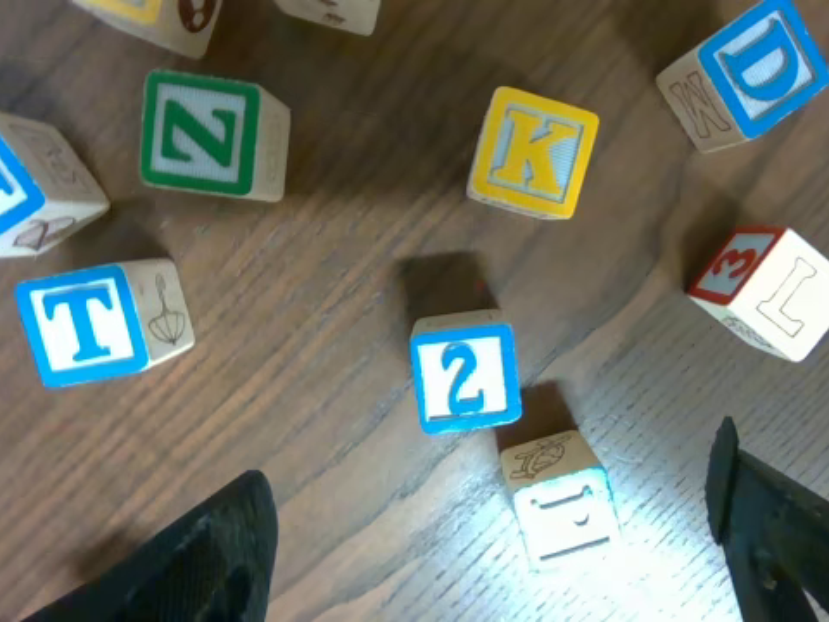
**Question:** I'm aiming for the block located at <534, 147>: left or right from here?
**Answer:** Going by the photo, right.

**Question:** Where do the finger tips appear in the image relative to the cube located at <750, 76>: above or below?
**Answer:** The finger tips appear below the cube located at <750, 76> in the image.

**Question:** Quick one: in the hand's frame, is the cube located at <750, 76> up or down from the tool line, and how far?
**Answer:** The gripper should go 0.065 m up.

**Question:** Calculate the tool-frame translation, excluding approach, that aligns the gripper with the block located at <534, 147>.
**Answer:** Go 0.014 m right and 0.047 m up.

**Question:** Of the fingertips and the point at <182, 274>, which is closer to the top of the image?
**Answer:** The point at <182, 274> is closer to the top edge than the fingertips.

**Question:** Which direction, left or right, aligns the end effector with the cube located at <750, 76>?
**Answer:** Right for the cube located at <750, 76>.

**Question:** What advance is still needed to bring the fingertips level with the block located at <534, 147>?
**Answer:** Roughly 0.087 m.

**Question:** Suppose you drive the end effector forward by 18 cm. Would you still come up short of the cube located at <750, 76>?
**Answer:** No.

